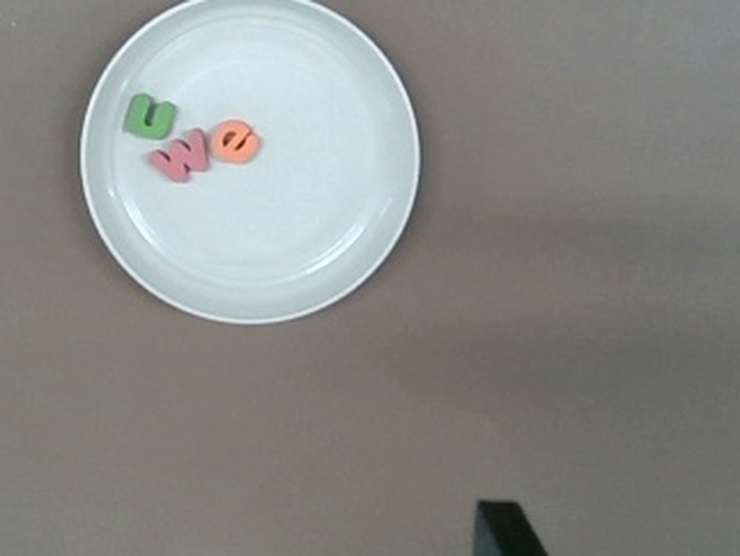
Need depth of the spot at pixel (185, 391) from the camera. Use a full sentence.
The spot at pixel (185, 391) is at a depth of 0.578 meters.
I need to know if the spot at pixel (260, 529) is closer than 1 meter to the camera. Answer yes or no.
yes
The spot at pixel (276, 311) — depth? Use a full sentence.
The spot at pixel (276, 311) lies at roughly 0.551 meters from the camera.
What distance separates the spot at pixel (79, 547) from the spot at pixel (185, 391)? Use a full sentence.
From the spot at pixel (79, 547) to the spot at pixel (185, 391) it is 0.136 meters.
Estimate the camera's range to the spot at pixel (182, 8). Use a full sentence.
The camera's distance to the spot at pixel (182, 8) comes out to 0.486 meters.
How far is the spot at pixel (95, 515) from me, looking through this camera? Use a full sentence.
The depth of the spot at pixel (95, 515) is 0.597 meters.
